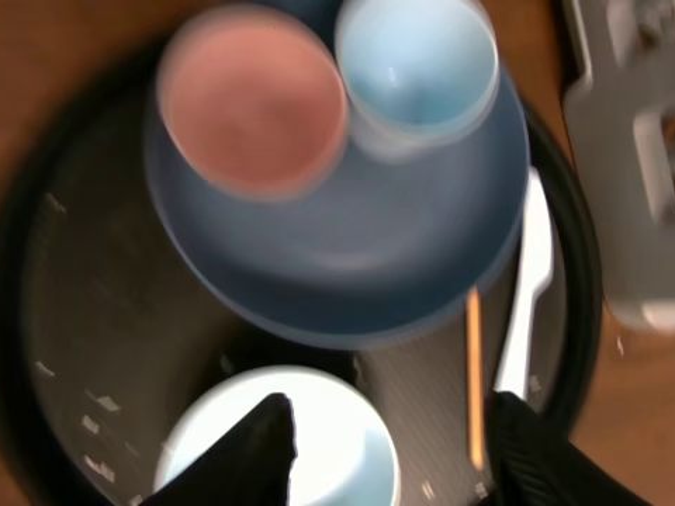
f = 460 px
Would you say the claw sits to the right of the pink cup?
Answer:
yep
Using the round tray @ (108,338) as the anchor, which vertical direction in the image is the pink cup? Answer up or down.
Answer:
up
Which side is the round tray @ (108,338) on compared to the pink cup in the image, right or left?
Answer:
left
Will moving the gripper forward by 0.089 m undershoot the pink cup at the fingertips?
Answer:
yep
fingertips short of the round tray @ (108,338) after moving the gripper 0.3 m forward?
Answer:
nope
